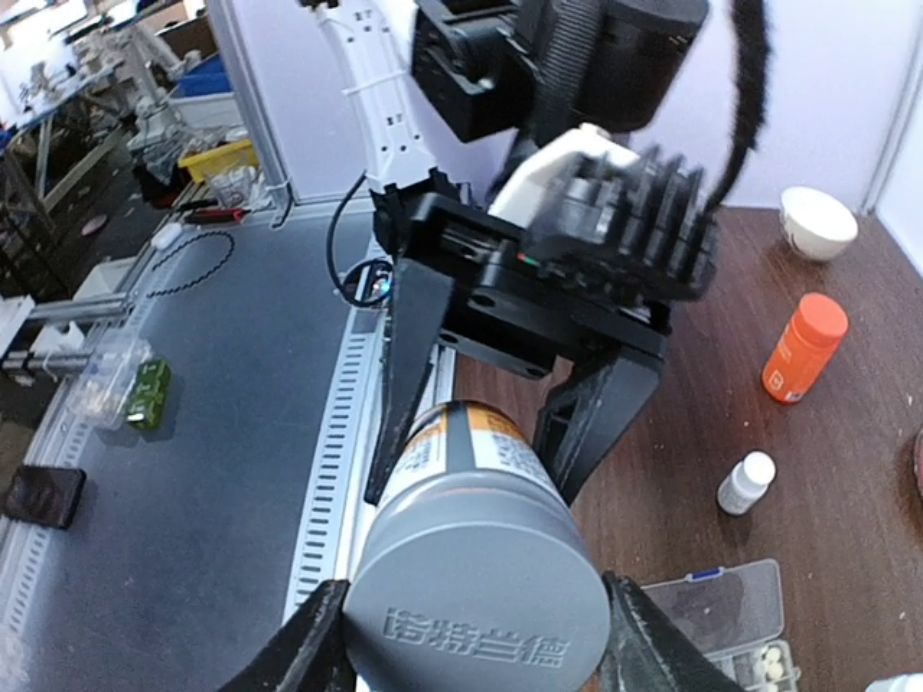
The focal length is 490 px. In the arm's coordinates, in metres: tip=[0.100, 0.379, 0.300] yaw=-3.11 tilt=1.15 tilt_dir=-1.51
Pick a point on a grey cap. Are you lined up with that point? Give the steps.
Grey cap: at (476, 613)
Spot straight below the gripper: (476, 604)
Offset right in the picture: about 0.001 m
Offset up in the picture: about -0.005 m
Picture right, in the arm's axes = (cos(yaw), sin(yaw)) = (cos(-3.11), sin(-3.11)) = (-1.000, -0.032)
Picture up, in the arm's axes = (-sin(yaw), cos(yaw)) = (0.032, -1.000)
Move = offset right * picture right + offset up * picture up = 0.001 * (-1.000, -0.032) + (-0.005) * (0.032, -1.000) = (-0.001, 0.005) m
Target = tip + move = (0.100, 0.379) + (-0.001, 0.005) = (0.099, 0.384) m
Length of the move = sqrt((-0.001)^2 + 0.005^2) = 0.005 m
Lined up (within 0.02 m)? 0.005 < 0.02, so yes
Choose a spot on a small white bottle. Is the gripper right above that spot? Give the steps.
Small white bottle: at (746, 483)
Spot straight below the gripper: (476, 604)
Offset right in the picture: about 0.198 m
Offset up in the picture: about 0.118 m
Picture right, in the arm's axes = (cos(yaw), sin(yaw)) = (cos(-3.11), sin(-3.11)) = (-1.000, -0.032)
Picture up, in the arm's axes = (-sin(yaw), cos(yaw)) = (0.032, -1.000)
Move = offset right * picture right + offset up * picture up = 0.198 * (-1.000, -0.032) + 0.118 * (0.032, -1.000) = (-0.194, -0.124) m
Target = tip + move = (0.100, 0.379) + (-0.194, -0.124) = (-0.094, 0.255) m
Length of the move = sqrt((-0.194)^2 + (-0.124)^2) = 0.230 m
Lined up (within 0.02 m)? 0.230 >= 0.02, so no
